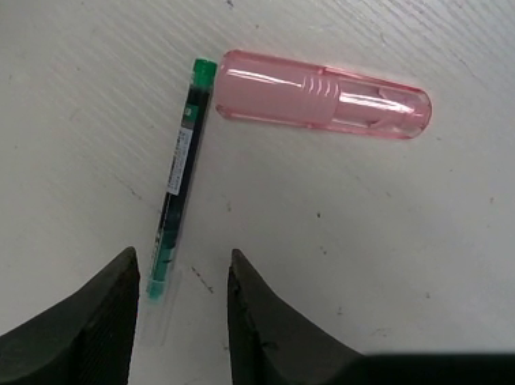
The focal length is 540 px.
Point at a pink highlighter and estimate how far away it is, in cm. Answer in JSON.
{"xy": [260, 87], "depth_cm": 21.2}
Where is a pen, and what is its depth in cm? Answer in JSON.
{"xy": [206, 70], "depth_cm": 22.1}
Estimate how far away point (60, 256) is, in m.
0.27
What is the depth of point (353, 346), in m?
0.25
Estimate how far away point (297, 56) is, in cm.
21.8
